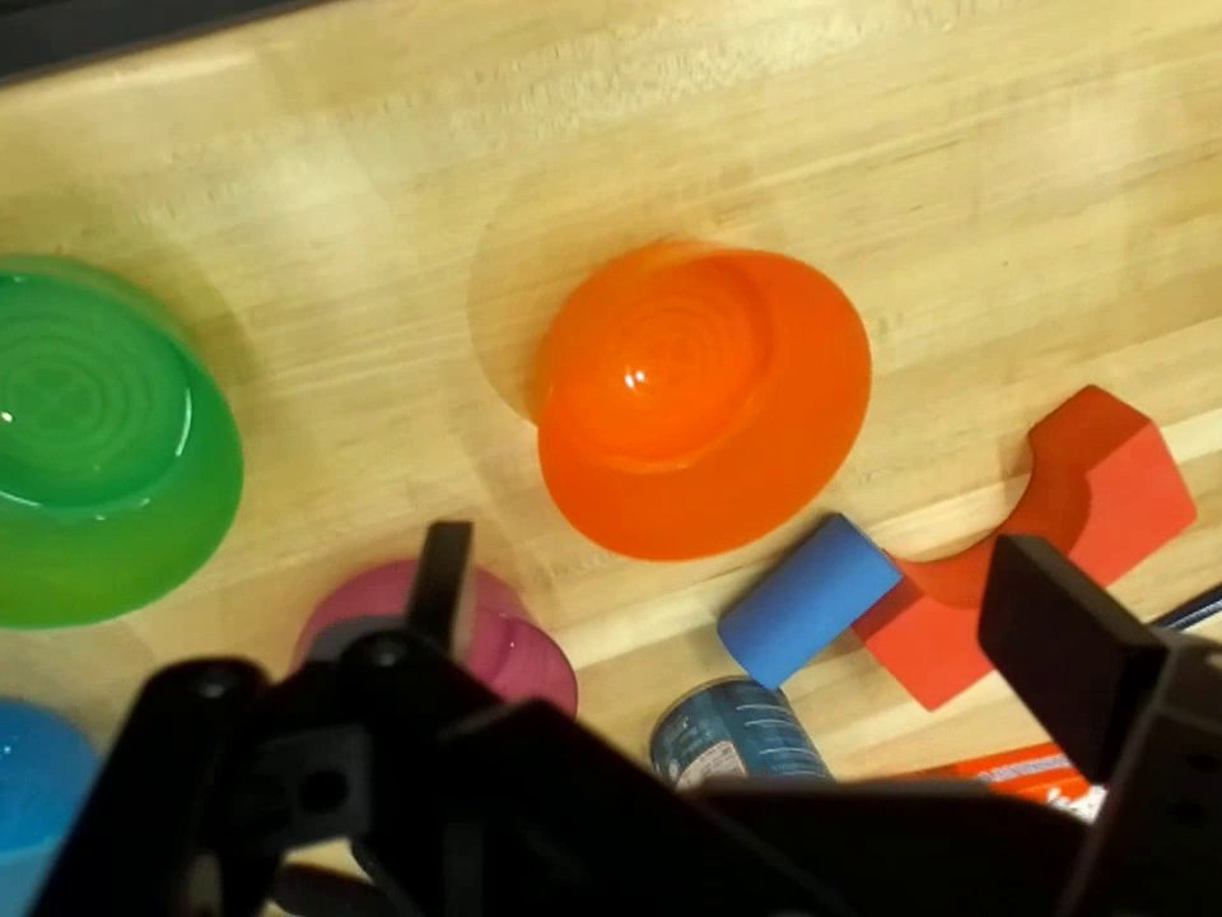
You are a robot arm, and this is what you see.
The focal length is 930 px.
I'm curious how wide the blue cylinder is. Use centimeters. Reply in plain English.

Best guess: 4.0 centimetres.

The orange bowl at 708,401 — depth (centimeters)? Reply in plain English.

About 36.3 centimetres.

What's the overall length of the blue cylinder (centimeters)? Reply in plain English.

close to 7.7 centimetres

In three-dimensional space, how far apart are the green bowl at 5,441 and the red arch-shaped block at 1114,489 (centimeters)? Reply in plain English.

That's roughly 42.5 centimetres.

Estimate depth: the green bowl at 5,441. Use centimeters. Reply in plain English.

Roughly 30.4 centimetres from the viewpoint.

